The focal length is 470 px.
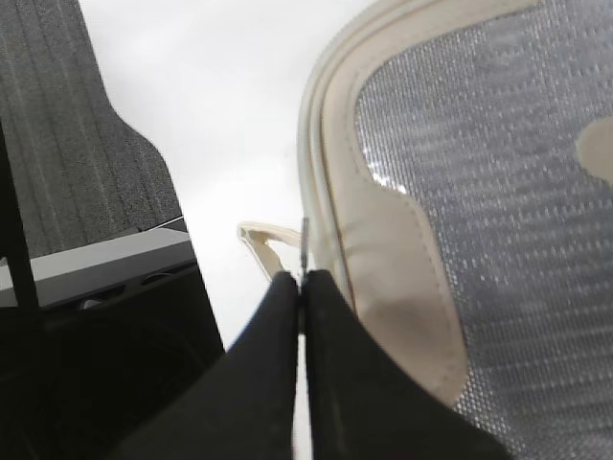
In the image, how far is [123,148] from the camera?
130.6 cm

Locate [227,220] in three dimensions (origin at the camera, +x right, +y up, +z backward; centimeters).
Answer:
(-5.1, -0.5, -29.3)

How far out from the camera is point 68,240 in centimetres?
134.4

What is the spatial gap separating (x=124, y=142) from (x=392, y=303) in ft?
4.25

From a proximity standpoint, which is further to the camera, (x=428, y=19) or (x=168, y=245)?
(x=168, y=245)

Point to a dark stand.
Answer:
(115, 374)

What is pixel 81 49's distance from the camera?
4.486 ft

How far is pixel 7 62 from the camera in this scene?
1443 millimetres

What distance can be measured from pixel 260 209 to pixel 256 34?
0.358 feet

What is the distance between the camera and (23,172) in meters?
1.40

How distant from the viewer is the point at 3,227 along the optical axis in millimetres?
414

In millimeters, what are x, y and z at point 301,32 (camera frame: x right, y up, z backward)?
(-4, 109, -286)

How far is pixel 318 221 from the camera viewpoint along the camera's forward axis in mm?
156

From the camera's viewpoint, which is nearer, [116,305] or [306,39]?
[306,39]

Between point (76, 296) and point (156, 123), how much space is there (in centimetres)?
40.4

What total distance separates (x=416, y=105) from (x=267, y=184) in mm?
147

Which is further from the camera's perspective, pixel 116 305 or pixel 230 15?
pixel 116 305

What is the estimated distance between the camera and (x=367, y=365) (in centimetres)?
7.8
